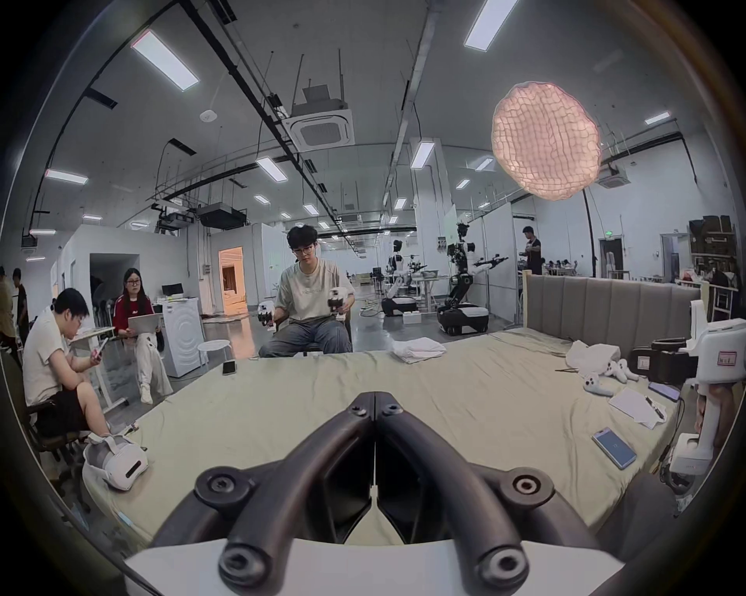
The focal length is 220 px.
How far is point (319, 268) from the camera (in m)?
1.518
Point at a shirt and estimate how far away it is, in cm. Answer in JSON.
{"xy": [301, 292], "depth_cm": 151.0}
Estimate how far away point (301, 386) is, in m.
0.843
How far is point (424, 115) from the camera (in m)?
4.386
